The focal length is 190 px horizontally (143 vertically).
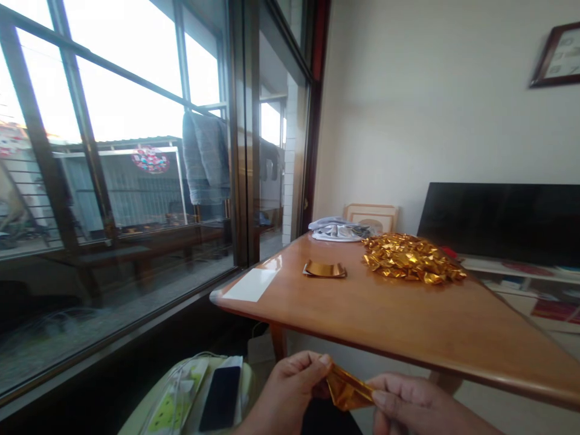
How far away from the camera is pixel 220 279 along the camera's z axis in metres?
0.954

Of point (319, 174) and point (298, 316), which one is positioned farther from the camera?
point (319, 174)

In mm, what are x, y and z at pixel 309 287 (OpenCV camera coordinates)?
(64, 296, 600)

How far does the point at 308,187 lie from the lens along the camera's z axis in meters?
1.807

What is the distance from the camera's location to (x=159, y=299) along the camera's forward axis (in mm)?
1712

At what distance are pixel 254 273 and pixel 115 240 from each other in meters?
1.472

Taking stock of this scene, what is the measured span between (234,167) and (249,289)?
804 mm

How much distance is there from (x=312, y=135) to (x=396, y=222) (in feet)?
4.258

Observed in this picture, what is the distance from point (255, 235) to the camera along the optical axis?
1.095 metres

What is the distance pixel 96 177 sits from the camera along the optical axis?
5.307ft

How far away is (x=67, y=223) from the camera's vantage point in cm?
155.8

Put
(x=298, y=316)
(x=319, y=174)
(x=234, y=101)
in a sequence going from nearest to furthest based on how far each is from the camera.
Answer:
(x=298, y=316)
(x=234, y=101)
(x=319, y=174)

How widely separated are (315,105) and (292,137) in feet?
1.155

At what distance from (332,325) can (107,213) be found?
2179 millimetres

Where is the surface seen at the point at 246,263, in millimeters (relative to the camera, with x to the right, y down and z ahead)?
(-257, 370, 1148)

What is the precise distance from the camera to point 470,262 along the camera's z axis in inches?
55.18

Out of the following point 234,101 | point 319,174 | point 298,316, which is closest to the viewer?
point 298,316

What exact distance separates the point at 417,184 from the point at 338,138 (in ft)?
3.087

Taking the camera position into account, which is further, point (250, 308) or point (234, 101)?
point (234, 101)

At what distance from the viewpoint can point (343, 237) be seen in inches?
47.29

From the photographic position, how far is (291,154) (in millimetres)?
1783

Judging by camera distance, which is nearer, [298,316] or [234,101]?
[298,316]

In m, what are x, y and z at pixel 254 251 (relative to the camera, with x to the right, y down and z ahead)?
(-0.204, 0.271, 1.134)
